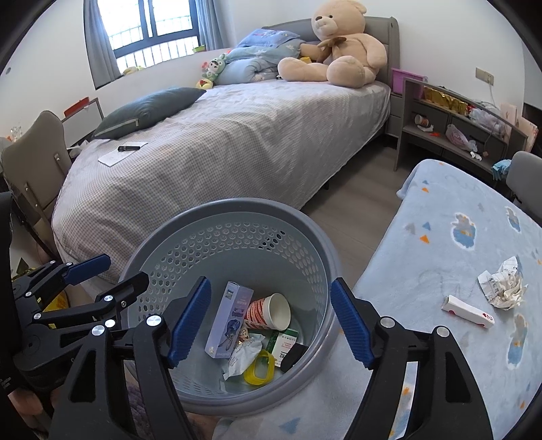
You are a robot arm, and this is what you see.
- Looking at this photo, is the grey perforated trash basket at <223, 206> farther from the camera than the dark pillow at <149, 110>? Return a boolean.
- false
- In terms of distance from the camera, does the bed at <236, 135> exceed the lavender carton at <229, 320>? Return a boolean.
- true
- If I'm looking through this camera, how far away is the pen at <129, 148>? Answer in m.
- approx. 0.436 metres
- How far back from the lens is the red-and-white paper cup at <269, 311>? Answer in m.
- approx. 0.335 metres
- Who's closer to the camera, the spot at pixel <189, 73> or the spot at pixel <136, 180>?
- the spot at pixel <136, 180>
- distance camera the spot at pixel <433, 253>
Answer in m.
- approx. 0.209 metres
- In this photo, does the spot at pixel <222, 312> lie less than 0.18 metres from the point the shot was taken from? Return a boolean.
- false
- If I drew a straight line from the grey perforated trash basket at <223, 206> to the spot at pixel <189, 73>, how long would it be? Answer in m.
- approx. 1.923 metres
